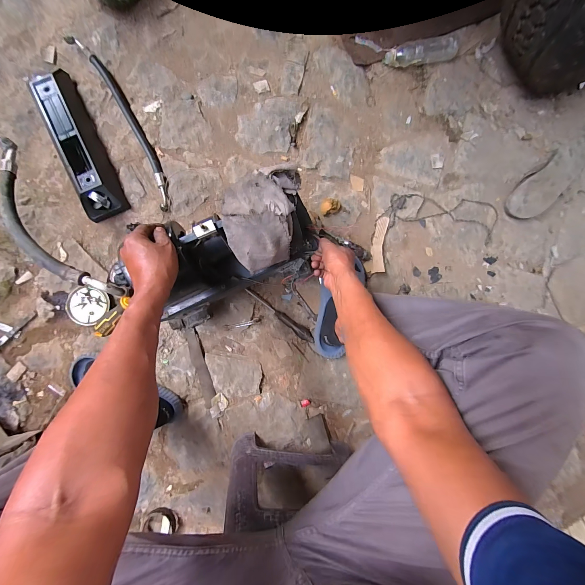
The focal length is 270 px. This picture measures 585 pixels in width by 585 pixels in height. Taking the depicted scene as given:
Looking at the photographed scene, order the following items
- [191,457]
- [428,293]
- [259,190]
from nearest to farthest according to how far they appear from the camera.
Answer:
[259,190], [191,457], [428,293]

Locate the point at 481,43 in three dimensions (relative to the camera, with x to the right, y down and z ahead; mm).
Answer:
(533, -701, 752)

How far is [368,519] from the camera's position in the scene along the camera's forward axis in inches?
13.21

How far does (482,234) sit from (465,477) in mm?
754

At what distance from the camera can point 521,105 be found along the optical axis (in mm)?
767

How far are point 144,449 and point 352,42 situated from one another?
3.431ft

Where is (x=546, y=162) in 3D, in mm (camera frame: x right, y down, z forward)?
(700, -359, 737)

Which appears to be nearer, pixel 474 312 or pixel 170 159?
pixel 474 312

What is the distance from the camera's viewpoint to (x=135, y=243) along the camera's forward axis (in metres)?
0.382

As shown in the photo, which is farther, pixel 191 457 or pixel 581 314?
pixel 581 314

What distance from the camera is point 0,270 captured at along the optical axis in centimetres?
69.9

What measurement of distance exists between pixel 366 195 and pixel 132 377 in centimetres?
72.0

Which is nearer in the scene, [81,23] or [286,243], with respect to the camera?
[286,243]

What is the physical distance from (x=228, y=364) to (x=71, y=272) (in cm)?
41.0

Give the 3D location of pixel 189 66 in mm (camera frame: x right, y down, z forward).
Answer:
(-284, -622, 736)

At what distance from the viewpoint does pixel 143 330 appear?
1.084ft

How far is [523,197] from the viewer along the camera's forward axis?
734 millimetres

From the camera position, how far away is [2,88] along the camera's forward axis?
0.704m

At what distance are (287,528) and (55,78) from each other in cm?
107.3

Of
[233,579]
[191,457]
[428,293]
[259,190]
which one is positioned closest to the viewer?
[233,579]

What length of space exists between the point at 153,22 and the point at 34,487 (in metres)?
1.046

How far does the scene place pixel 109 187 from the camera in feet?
2.300

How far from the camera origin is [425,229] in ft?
2.565
